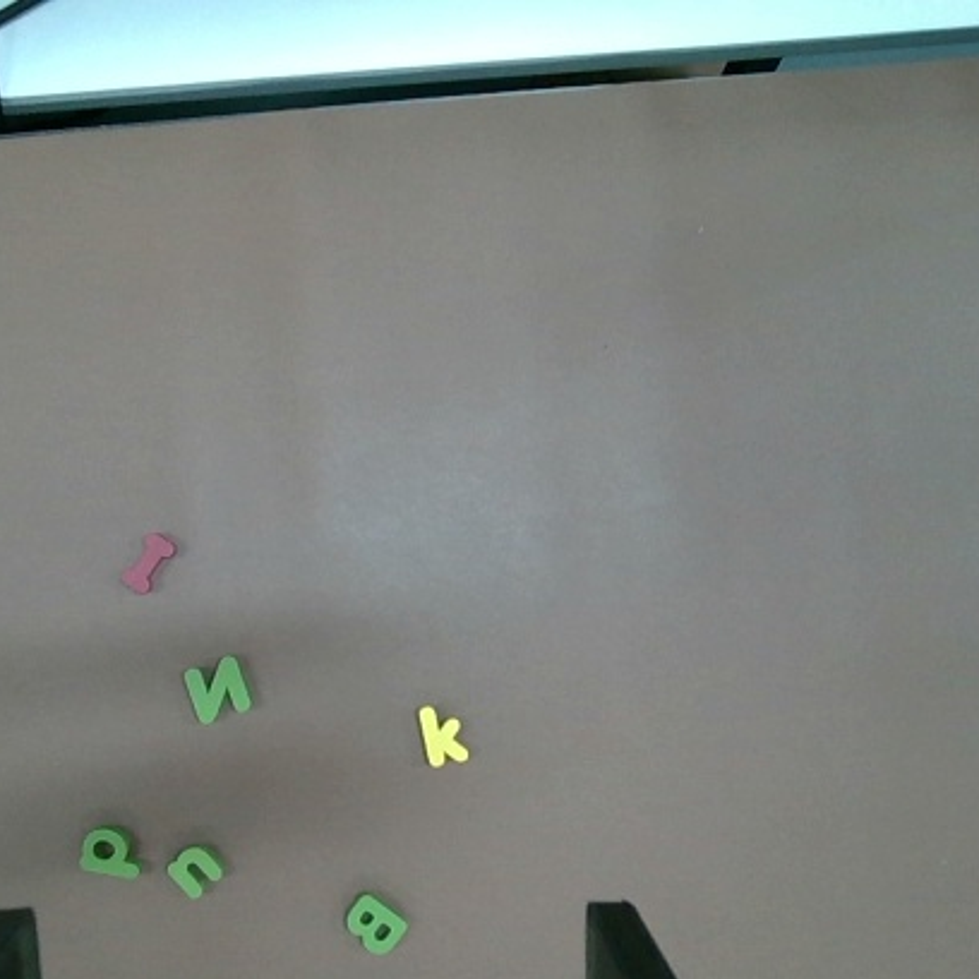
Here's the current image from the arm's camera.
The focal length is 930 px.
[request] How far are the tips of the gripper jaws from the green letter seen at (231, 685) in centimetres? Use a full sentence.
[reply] Measured at the fingertips, my distance to the green letter seen at (231, 685) is 34.9 cm.
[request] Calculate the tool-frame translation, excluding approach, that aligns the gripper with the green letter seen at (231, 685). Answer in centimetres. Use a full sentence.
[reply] The alignment correction needed for the green letter seen at (231, 685) in the gripper's own frame is 6.5 cm to the left and 3.7 cm down.
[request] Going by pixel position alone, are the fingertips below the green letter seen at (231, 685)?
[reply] Yes.
